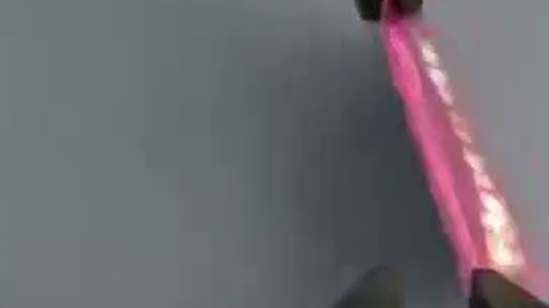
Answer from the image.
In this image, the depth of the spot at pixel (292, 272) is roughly 137 mm.
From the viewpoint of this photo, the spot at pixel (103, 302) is 126 mm away.
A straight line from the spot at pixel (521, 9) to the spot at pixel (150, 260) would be 124 mm long.
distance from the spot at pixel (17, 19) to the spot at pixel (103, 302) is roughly 60 mm
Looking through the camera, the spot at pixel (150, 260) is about 131 mm away.
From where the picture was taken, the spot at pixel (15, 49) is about 141 mm away.
